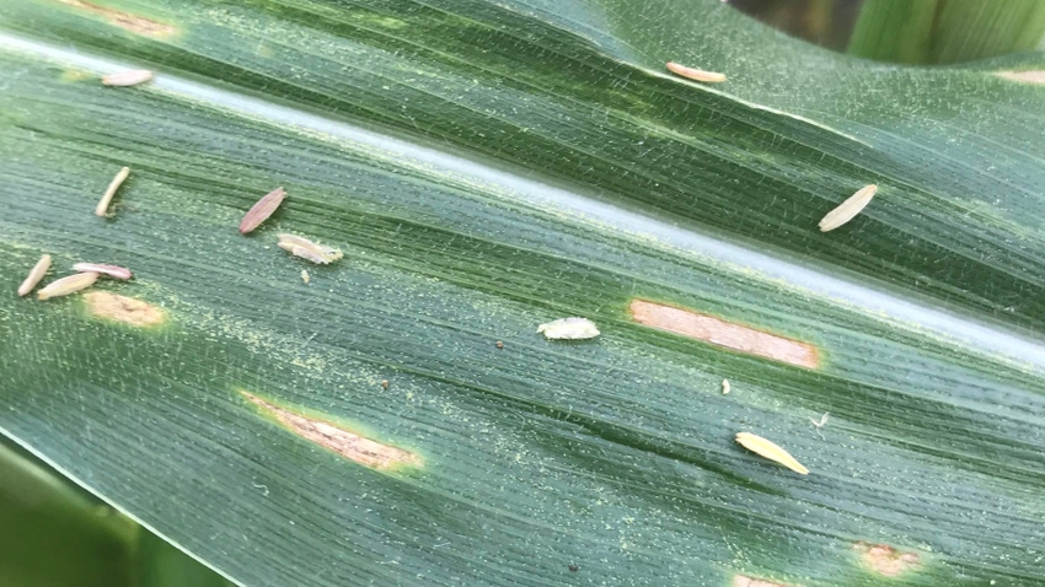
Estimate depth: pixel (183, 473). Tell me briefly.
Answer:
Maybe 0.064 m.
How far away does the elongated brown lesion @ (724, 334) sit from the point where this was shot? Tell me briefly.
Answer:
0.069 m or so.
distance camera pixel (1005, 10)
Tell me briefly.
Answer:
I'd estimate 0.086 m.
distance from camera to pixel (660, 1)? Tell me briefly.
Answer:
0.081 m.
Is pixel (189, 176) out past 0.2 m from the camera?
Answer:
no
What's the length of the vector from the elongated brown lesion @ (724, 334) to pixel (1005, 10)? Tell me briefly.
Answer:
My estimate is 0.052 m.
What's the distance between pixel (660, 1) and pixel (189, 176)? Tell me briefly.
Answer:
Estimated: 0.049 m.
